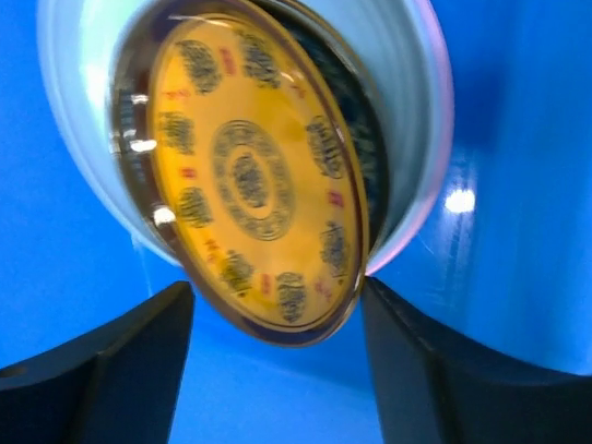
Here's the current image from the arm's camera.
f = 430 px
(1) I want to know how far the light blue plate at column 78, row 131 is from the camera.
Solution: Approx. 24.0 centimetres
(2) Could you estimate how far the dark patterned plate at column 364, row 120 is from the camera?
Solution: Approx. 16.0 centimetres
(3) From this vantage point, how far off is point column 498, row 128?
Solution: Approx. 19.1 centimetres
(4) i need the depth for point column 473, row 167
Solution: Approx. 20.3 centimetres
(5) Along the viewing direction, how far away is point column 96, row 302?
Solution: Approx. 31.8 centimetres
